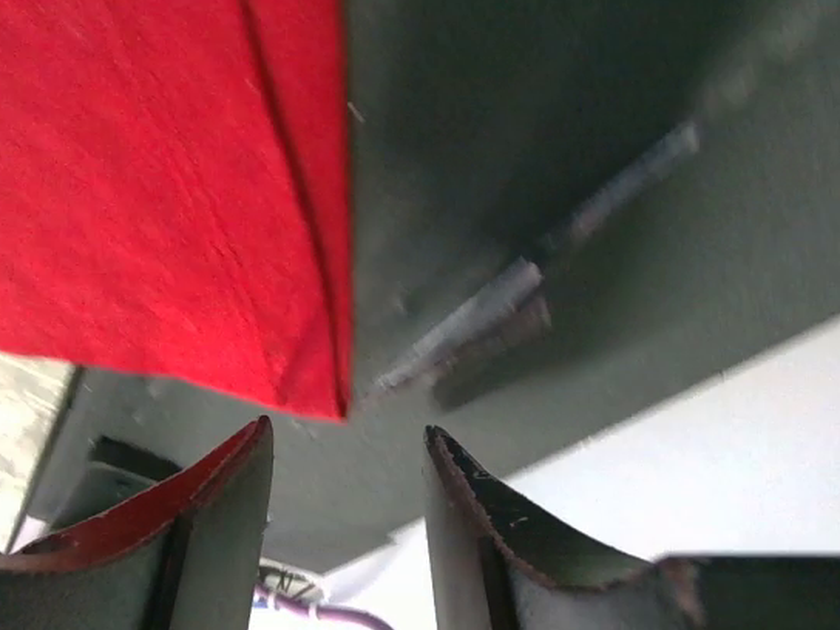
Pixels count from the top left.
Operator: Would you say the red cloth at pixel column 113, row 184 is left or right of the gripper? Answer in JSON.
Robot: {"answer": "left"}
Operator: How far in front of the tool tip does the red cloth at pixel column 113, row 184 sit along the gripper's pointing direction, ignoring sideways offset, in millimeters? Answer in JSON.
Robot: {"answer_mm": 19}
